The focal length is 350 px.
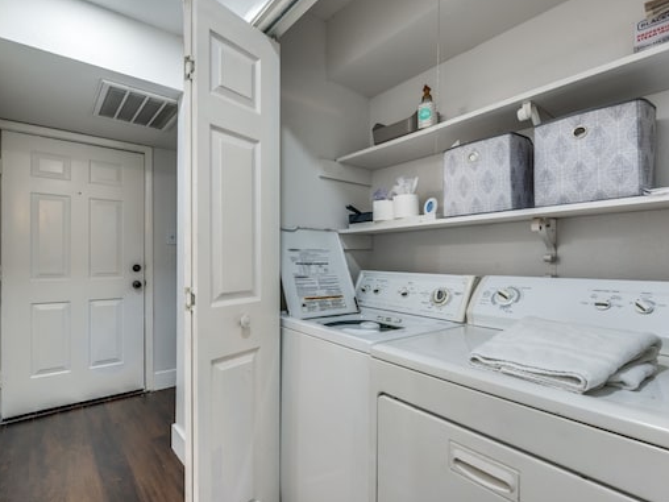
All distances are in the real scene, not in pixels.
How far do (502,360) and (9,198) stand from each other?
123 inches

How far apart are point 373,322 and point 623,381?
91 centimetres

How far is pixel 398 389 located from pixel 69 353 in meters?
2.73

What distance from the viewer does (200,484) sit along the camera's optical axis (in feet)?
3.83

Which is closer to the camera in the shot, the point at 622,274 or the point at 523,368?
the point at 523,368

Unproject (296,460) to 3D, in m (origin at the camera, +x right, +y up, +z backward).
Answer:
(-0.15, -0.84, -1.38)

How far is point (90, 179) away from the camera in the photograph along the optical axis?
2670mm

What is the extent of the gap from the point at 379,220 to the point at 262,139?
685mm

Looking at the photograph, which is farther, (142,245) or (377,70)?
(142,245)

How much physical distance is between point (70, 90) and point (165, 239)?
132 centimetres

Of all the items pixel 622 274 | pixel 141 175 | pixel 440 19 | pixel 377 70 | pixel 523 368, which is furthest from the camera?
pixel 141 175

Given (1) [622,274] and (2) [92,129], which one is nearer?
(1) [622,274]

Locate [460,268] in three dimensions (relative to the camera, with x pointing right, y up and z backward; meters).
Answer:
(0.60, -0.08, -1.70)

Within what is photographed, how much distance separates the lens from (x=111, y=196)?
276 cm

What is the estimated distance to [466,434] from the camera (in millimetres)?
798

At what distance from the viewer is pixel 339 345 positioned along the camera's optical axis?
120 centimetres

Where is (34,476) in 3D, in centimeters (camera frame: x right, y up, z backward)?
(-158, -119, -176)

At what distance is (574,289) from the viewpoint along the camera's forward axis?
119 cm

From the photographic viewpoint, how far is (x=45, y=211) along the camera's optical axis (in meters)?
2.50

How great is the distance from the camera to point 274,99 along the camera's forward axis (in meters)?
1.48

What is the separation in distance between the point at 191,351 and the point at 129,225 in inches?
83.3

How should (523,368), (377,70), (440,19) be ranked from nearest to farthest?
(523,368), (440,19), (377,70)

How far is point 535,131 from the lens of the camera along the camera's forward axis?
48.3 inches
